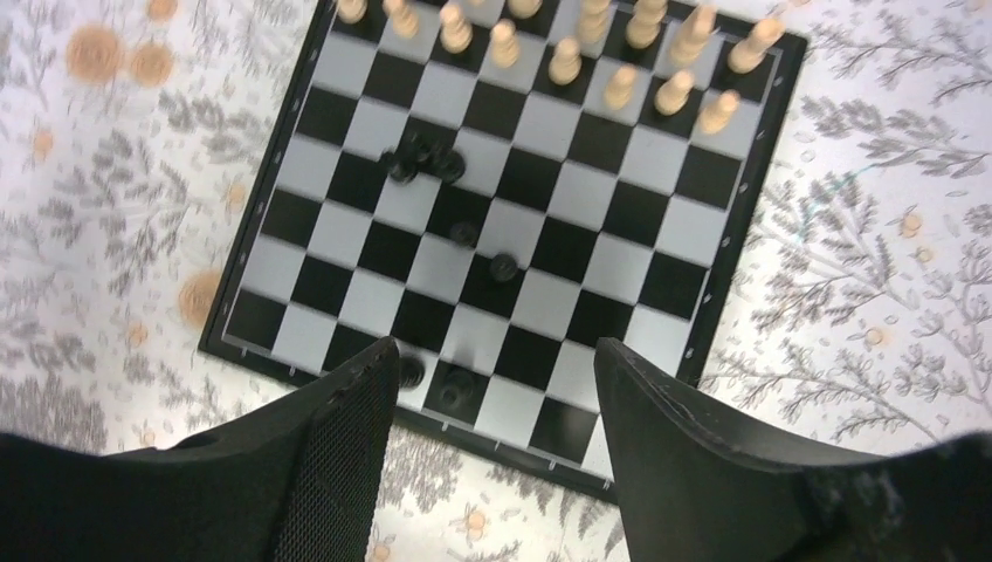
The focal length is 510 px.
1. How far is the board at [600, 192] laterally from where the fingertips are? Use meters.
0.057 m to the right
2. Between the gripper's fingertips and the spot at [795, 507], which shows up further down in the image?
The spot at [795, 507]
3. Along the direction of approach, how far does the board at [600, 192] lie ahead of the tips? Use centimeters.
14.3 cm
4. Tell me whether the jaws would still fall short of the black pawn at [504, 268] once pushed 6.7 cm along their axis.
Yes
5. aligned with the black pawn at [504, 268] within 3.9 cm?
No
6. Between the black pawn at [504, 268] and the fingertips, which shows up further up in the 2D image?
The black pawn at [504, 268]
